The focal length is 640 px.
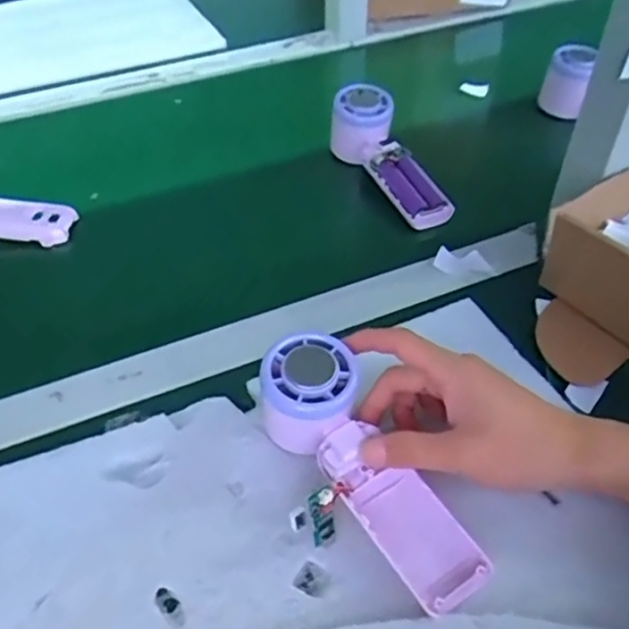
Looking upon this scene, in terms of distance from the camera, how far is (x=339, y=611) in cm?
32.3

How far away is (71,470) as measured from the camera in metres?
0.378

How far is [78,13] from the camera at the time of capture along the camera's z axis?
0.839 m

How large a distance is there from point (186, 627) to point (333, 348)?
0.169 metres

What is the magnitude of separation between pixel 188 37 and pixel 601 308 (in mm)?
614

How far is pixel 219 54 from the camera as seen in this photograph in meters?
0.808

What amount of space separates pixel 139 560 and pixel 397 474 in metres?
0.148

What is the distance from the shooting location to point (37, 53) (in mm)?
843

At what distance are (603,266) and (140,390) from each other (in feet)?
1.047

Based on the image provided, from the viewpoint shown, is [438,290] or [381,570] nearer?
[381,570]

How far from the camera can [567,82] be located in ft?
2.200

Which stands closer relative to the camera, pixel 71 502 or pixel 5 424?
pixel 71 502

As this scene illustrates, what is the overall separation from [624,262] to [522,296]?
0.089m

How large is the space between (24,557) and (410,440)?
21.8cm

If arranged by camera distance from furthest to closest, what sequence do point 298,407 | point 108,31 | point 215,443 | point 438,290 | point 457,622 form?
point 108,31
point 438,290
point 215,443
point 298,407
point 457,622

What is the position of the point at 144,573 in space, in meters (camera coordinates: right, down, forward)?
(-0.091, 0.139, 0.339)

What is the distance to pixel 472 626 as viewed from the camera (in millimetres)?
311

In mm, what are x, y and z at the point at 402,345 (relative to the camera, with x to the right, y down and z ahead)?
(50, 18, 365)

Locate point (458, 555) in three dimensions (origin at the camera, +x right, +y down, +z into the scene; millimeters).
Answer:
(75, 125, 331)

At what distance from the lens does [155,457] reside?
15.27 inches

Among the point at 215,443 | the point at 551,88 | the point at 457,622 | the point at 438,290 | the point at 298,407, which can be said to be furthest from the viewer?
the point at 551,88

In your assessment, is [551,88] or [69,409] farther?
[551,88]

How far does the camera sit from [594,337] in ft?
1.554
